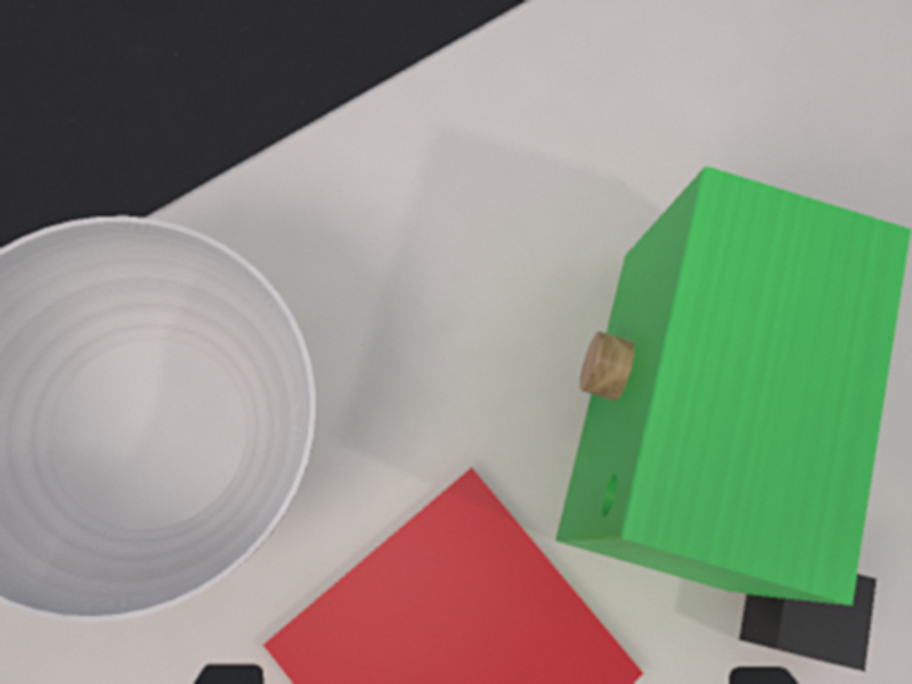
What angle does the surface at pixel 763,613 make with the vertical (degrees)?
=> 0 degrees
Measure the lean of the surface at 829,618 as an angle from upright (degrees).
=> 90 degrees
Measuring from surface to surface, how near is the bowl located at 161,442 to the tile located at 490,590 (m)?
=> 0.03 m
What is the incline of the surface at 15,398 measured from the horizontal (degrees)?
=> 51 degrees
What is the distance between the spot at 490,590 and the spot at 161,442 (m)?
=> 0.10 m
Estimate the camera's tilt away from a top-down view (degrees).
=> 14 degrees
